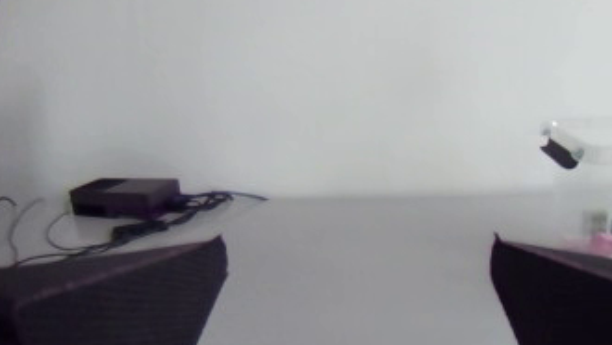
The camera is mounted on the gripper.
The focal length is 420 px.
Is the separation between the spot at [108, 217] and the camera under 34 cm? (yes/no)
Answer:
No
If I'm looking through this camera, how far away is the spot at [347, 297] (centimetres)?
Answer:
46.6 cm
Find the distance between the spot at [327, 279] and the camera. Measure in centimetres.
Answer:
51.3 cm
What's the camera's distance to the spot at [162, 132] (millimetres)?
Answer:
914 mm
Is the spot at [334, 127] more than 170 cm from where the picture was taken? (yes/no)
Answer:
No
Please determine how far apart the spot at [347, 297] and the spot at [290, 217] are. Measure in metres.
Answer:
0.303 m
